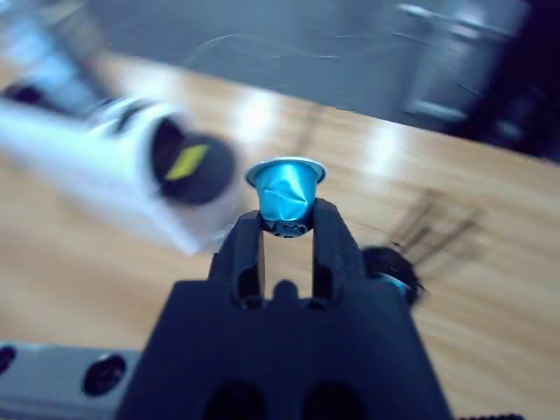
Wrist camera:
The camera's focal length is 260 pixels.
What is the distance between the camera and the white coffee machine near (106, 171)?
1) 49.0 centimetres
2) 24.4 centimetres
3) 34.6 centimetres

2

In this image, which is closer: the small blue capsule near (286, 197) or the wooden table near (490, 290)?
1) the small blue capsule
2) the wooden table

1

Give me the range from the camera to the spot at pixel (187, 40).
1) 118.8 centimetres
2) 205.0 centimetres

2

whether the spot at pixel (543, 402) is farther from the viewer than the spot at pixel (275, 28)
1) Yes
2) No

2

